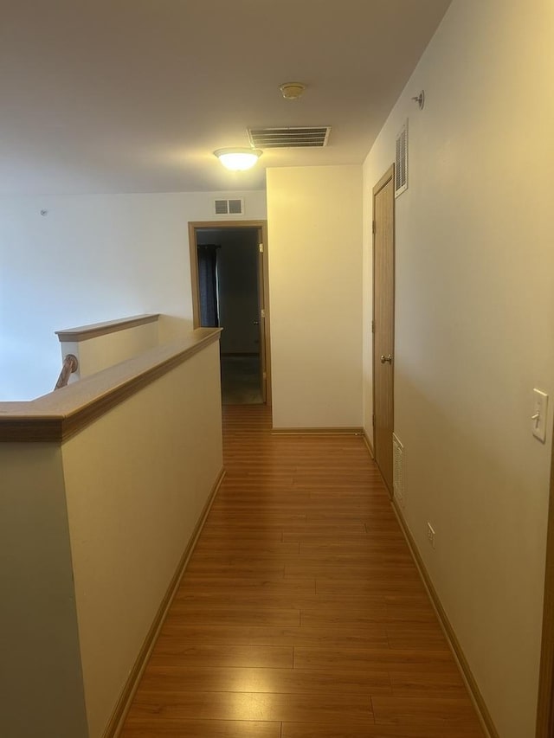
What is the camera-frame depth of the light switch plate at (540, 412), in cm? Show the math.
Edge pixels: (540, 390), (538, 440)
Physical span across the line of sight ≈ 12.4 cm
Span in pixels = √((540 − 538)² + (440 − 390)²) = 50 px
Focal length ≈ 530 px
Depth = focal length × physical span ÷ span in pixels = 530 × 12.4 ÷ 50 = 131.4 cm
